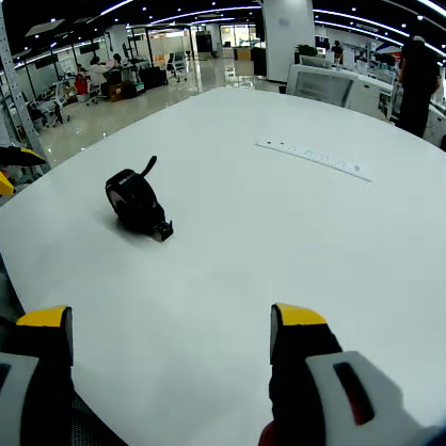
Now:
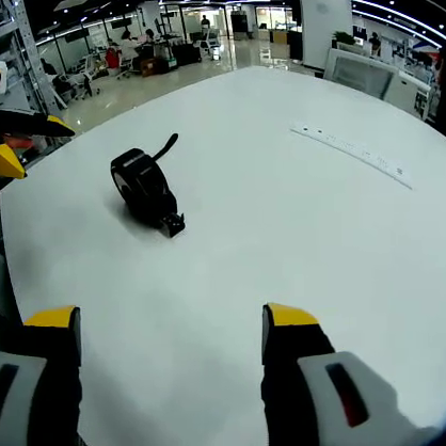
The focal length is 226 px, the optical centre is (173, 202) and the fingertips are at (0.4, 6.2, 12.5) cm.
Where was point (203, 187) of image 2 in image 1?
[185, 199]
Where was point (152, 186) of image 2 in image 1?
[145, 199]
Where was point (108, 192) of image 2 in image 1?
[99, 208]
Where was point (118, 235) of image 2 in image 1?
[113, 244]
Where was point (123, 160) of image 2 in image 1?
[118, 179]
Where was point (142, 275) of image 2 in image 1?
[137, 280]
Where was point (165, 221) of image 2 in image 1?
[157, 229]
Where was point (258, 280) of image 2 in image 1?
[247, 280]
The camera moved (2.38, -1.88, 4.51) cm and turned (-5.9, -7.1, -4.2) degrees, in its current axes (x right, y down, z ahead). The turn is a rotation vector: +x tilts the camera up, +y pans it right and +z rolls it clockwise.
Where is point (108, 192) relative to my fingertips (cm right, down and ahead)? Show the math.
In image 1: (99, 208)
Lens distortion: small
Without the rotation = (99, 208) rotated by (5.9, 7.1, 4.2) degrees = (129, 181)
Shift in x = 129 − 108 = 21 px
Pixels from centre = 129 − 173 = -44 px
Depth = (focal length × move right − pixels from centre × move ahead) ÷ shift = (226 × 2.38 − (-44) × 4.51) ÷ 21 = (537.88 − (-198.44)) ÷ 21 = 736.32 ÷ 21 = 35.1 cm
Right of the camera ≈ -10.5 cm
Down from the camera ≈ -1.5 cm
From the fingertips = (right, down, depth) − fingertips = (-10.5, -1.5, 35.1) − (0.4, 6.2, 12.5) = (-10.9, -7.7, 22.6) cm
Is that point where the fingertips would close? no
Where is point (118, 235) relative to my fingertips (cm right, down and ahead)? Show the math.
In image 1: (113, 244)
Lens distortion: small
Without the rotation = (113, 244) rotated by (5.9, 7.1, 4.2) degrees = (141, 216)
Shift in x = 141 − 118 = 23 px
Pixels from centre = 141 − 173 = -32 px
Depth = (focal length × move right − pixels from centre × move ahead) ÷ shift = (226 × 2.38 − (-32) × 4.51) ÷ 23 = (537.88 − (-144.32)) ÷ 23 = 682.2 ÷ 23 = 29.7 cm
Right of the camera ≈ -7.4 cm
Down from the camera ≈ 4.5 cm
From the fingertips = (right, down, depth) − fingertips = (-7.4, 4.5, 29.7) − (0.4, 6.2, 12.5) = (-7.8, -1.7, 17.2) cm
Is that point where the fingertips would close? no
